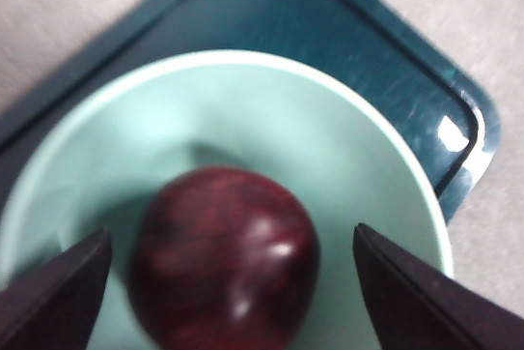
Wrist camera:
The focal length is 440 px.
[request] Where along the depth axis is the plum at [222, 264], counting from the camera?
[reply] 4.5 in
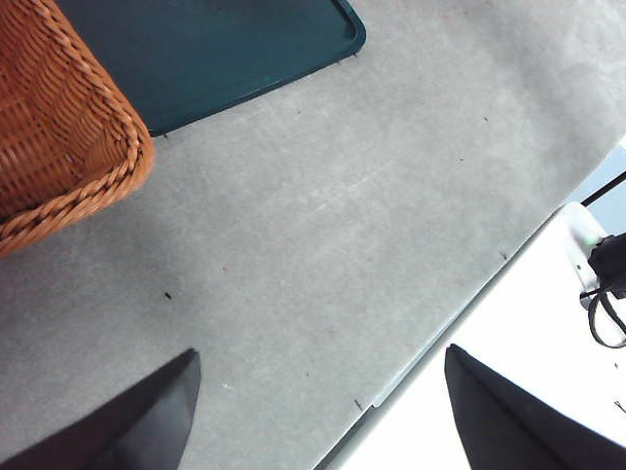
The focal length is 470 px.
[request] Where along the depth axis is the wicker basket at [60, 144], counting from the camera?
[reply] 12.1 in
